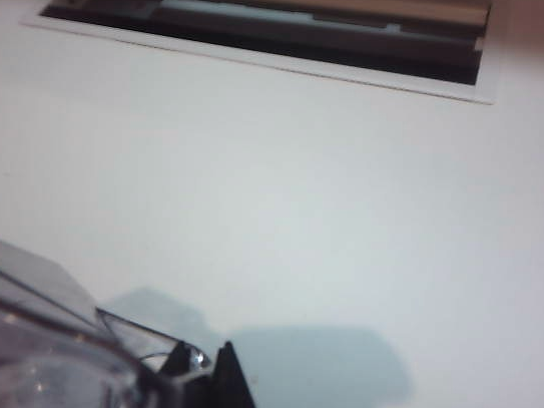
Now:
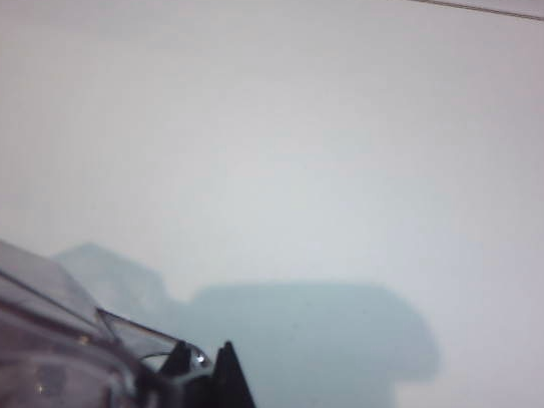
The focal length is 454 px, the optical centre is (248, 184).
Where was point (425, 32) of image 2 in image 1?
[383, 112]
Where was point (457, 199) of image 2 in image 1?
[404, 237]
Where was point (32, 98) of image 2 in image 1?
[90, 165]
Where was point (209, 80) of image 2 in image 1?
[225, 150]
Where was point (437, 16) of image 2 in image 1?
[391, 99]
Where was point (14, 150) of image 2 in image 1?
[81, 206]
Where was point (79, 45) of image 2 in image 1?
[123, 122]
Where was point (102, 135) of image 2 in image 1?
[147, 193]
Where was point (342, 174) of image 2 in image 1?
[324, 220]
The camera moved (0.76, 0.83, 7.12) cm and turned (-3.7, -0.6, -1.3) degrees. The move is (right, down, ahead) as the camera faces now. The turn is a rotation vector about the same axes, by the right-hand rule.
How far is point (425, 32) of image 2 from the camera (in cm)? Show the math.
Match in image 1: (383, 112)
Lens distortion: small
With the camera's turn undone = (383, 112) rotated by (3.7, 0.6, 1.3) degrees = (392, 85)
Parallax in y = 85 − 32 = 53 px
Pixels from centre = 85 − 184 = -99 px
Depth = (focal length × move down − pixels from centre × move ahead) / parallax = (454 × 0.83 − (-99) × 7.12) / 53 = (376.82 − (-704.88)) / 53 = 1081.7 / 53 = 20.4 cm
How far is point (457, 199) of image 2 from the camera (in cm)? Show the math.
Match in image 1: (404, 237)
Lens distortion: small
With the camera's turn undone = (404, 237) rotated by (3.7, 0.6, 1.3) degrees = (408, 211)
Parallax in x = 408 − 457 = -49 px
Pixels from centre = 408 − 248 = 160 px
Depth = (focal length × move right − pixels from centre × move ahead) / parallax = (454 × 0.76 − 160 × 7.12) / (-49) = (345.04 − 1139.2) / (-49) = -794.16 / (-49) = 16.2 cm
